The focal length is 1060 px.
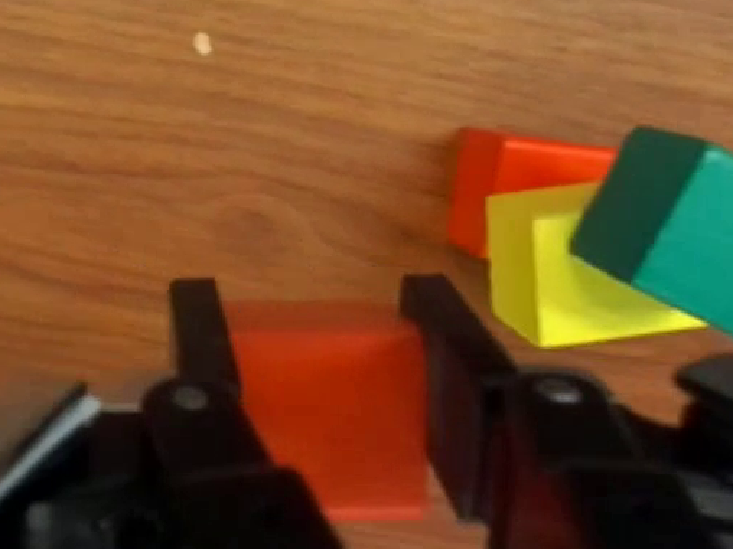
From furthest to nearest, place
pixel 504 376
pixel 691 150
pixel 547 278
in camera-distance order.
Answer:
pixel 547 278 → pixel 691 150 → pixel 504 376

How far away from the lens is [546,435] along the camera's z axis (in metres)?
0.126

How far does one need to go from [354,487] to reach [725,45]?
19.5 centimetres

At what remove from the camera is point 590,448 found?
124mm

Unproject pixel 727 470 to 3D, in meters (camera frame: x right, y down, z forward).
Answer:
(0.039, 0.022, 0.129)

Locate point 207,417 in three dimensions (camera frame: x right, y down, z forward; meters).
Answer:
(-0.018, 0.017, 0.122)

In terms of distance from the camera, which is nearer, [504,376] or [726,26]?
[504,376]

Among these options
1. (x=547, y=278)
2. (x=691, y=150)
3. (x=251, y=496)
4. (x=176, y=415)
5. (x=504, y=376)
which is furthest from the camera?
(x=547, y=278)

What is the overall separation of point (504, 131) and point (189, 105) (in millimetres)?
84

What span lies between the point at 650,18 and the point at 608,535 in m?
0.222

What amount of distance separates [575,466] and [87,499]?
0.051 meters

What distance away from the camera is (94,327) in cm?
28.4

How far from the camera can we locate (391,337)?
16.5 centimetres

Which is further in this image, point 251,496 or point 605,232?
point 605,232

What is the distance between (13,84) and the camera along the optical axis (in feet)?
0.868

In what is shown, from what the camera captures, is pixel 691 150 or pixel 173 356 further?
pixel 691 150

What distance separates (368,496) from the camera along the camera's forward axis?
162 mm

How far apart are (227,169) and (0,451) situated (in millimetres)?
180

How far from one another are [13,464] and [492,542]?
0.066 meters

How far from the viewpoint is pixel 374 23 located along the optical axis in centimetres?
28.1

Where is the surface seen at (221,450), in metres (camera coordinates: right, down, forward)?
(-0.016, 0.019, 0.113)

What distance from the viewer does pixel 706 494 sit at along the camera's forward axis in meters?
0.128

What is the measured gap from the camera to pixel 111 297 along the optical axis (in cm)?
28.3
